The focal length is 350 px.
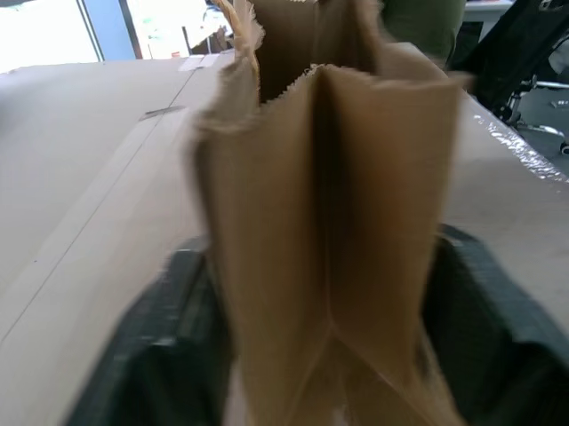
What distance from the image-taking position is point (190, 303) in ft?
0.200

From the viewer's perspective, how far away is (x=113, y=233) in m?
0.260

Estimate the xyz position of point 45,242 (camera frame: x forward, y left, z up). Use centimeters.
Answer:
(25.8, 17.6, -2.2)

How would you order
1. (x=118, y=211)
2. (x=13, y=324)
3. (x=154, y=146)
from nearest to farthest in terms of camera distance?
1. (x=13, y=324)
2. (x=118, y=211)
3. (x=154, y=146)

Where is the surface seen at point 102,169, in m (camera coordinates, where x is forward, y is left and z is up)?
(0.344, 0.177, 0.044)

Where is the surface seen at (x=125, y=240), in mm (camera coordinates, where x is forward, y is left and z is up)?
(253, 114, -20)

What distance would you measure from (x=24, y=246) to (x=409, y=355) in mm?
282

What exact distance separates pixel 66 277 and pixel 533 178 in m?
0.356

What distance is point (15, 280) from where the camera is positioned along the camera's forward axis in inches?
8.94

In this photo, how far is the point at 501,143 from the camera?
0.331m

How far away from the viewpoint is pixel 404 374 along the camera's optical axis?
78mm

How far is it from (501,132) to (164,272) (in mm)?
382

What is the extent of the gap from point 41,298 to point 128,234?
68mm

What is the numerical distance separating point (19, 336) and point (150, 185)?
0.155 m

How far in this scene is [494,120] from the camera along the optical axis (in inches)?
14.59

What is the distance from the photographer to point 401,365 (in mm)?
78

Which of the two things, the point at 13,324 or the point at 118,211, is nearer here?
the point at 13,324

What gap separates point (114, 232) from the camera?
0.261 metres

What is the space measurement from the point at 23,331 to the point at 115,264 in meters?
0.060

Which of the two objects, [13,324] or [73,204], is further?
[73,204]

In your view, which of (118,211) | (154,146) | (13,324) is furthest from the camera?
(154,146)

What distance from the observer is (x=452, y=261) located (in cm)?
6.5
